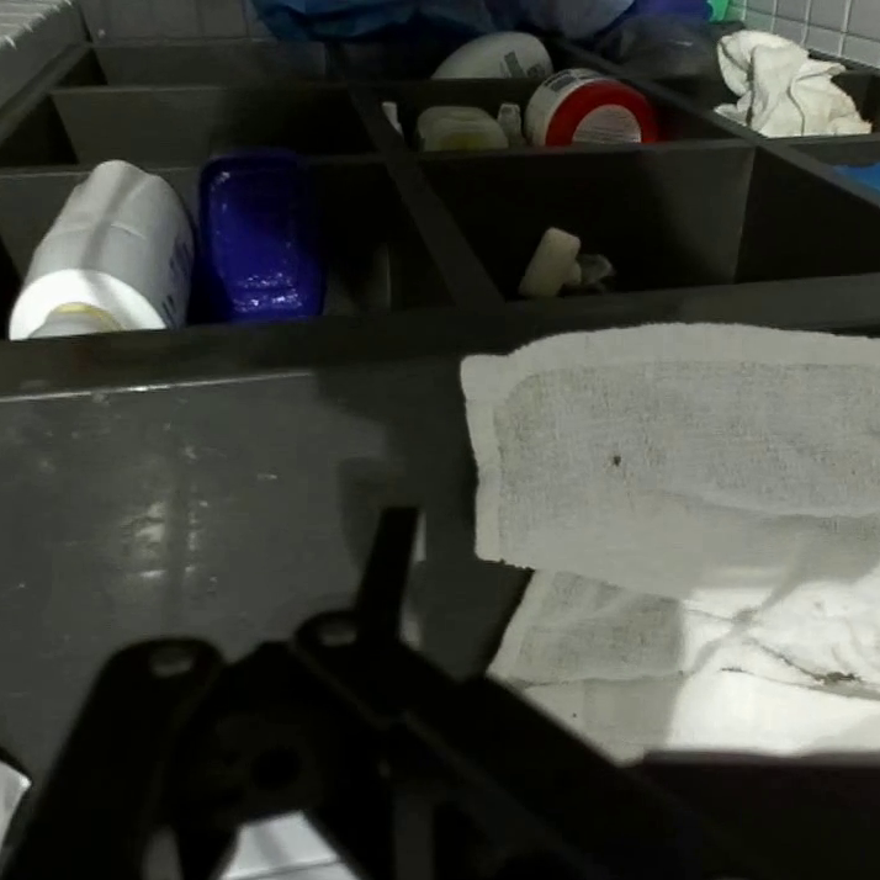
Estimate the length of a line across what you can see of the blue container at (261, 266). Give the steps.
Physical size ≈ 7.1 cm
Edge pixels: (199, 236), (318, 236)
Apparent size = 318 − 199 = 119 px
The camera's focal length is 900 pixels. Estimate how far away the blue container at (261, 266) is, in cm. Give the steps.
Depth = focal length × physical size ÷ apparent size = 900 × 7.1 ÷ 119 = 53.7 cm
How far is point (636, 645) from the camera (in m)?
0.395
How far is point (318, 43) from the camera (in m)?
0.993
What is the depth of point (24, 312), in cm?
38.3
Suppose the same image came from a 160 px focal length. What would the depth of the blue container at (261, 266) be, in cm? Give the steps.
Depth = focal length × physical size ÷ apparent size = 160 × 7.1 ÷ 119 = 9.5 cm
